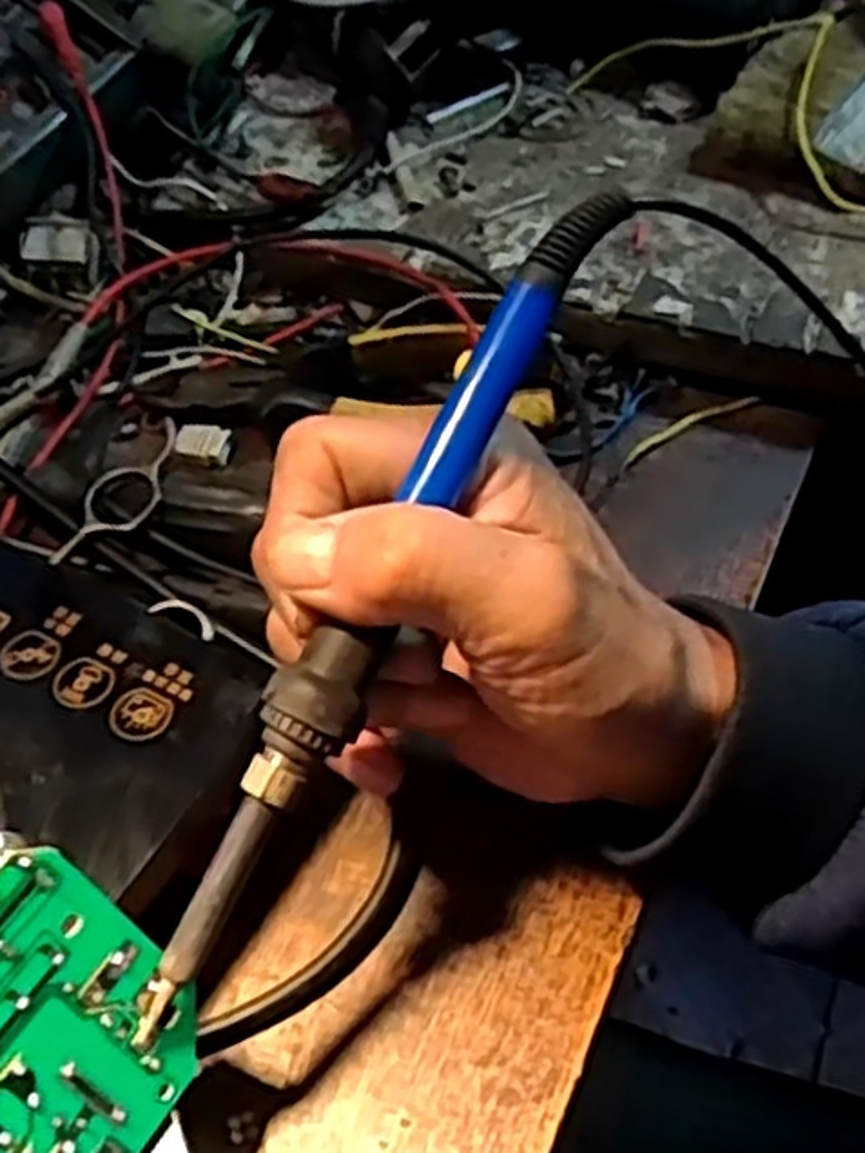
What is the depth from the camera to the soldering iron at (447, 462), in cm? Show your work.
Edges: (574, 207), (236, 1042)
Actual size across the line of sight ≈ 20.0 cm
Apparent size = √((574 − 236)² + (1042 − 207)²) = 901 px
Focal length ≈ 1160 px
Distance = focal length × actual size / apparent size = 1160 × 20.0 / 901 = 25.7 cm
